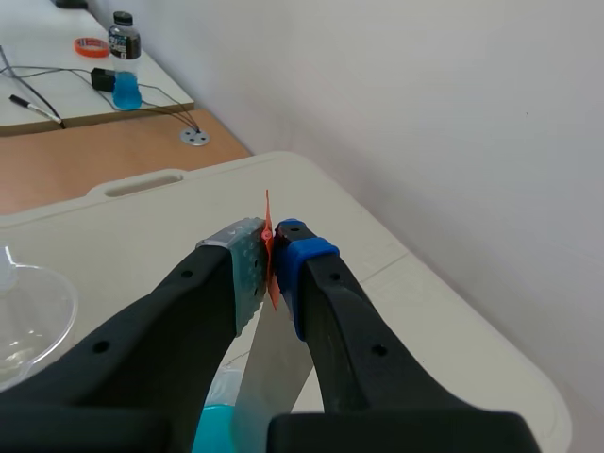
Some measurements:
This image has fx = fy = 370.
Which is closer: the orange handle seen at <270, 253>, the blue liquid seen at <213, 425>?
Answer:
orange handle
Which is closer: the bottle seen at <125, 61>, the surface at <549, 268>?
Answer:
surface at <549, 268>
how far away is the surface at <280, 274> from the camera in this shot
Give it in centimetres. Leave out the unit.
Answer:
11.9
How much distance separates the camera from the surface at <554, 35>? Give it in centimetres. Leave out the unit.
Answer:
44.7
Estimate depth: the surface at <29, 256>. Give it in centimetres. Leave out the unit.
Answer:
37.2
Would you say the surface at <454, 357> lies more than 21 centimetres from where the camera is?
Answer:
Yep.
